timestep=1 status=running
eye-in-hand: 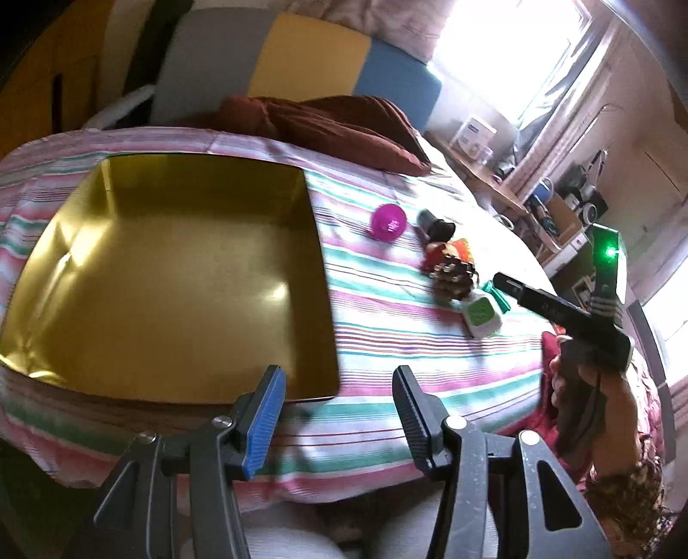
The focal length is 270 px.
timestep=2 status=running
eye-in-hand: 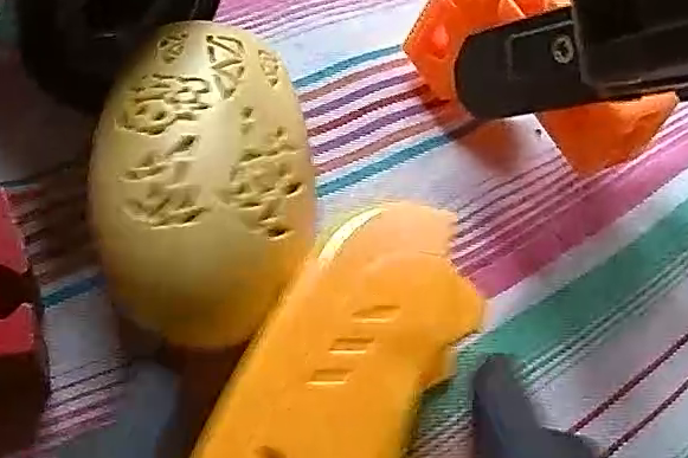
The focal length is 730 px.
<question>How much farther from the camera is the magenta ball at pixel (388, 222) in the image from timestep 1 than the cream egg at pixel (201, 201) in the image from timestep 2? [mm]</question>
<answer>238 millimetres</answer>
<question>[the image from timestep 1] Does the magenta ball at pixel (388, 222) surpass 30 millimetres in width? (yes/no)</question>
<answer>yes</answer>
